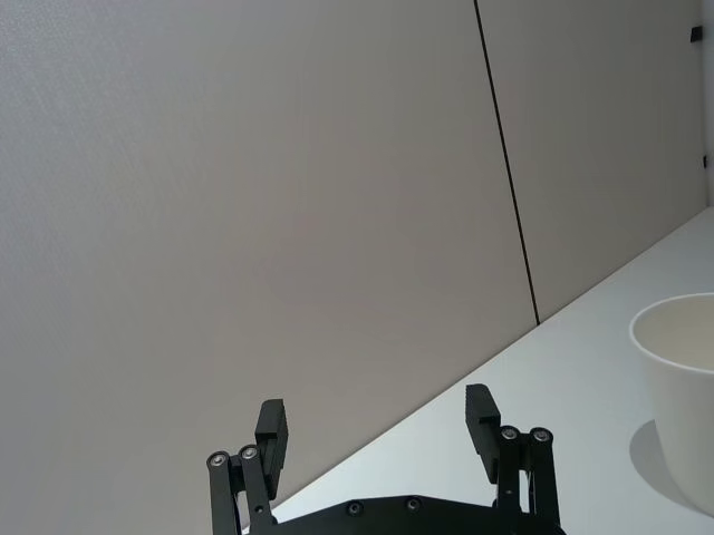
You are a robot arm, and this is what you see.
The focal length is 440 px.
Question: What's the distance to the spot at x=486, y=50 from the camera position, in cm?
Answer: Roughly 42.3 centimetres from the viewpoint.

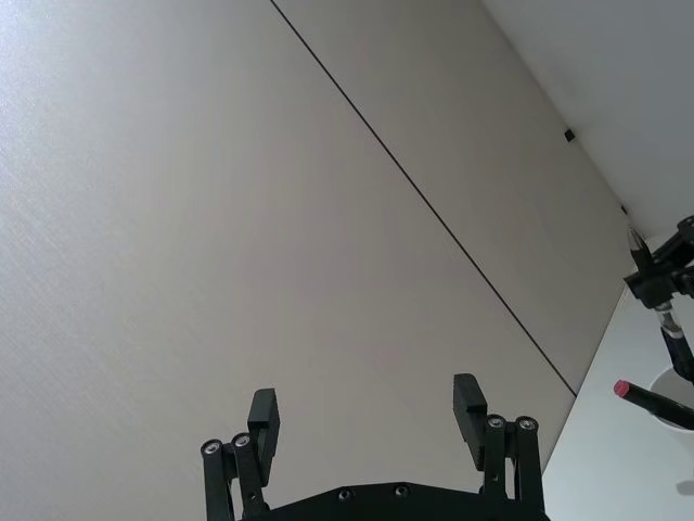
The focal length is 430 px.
Question: What's the distance to the spot at x=653, y=225 from the camera position, in cm?
Answer: Roughly 79.5 centimetres from the viewpoint.

